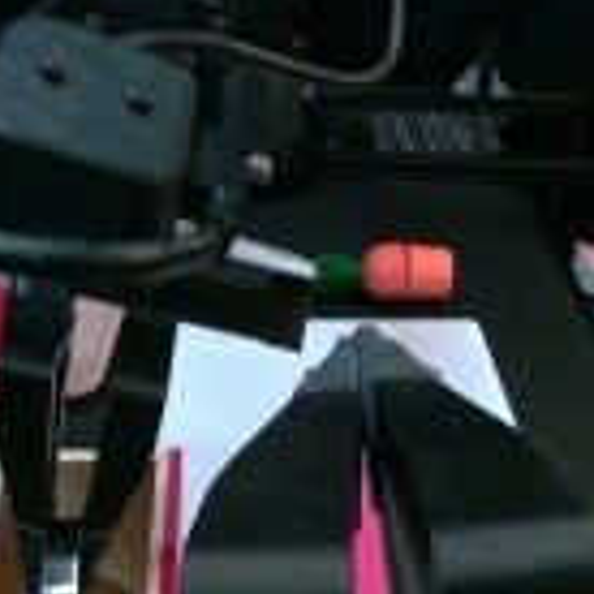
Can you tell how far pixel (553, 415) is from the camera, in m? It's roughly 0.430 m from the lens.
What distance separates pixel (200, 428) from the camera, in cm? Approximately 41.2 cm.
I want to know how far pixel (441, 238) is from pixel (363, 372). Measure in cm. I'd say 46.2 cm.
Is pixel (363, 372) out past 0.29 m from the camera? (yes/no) no
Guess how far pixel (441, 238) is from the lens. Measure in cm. The camera is 57.0 cm from pixel (441, 238).
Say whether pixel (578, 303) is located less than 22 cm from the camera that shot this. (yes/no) no
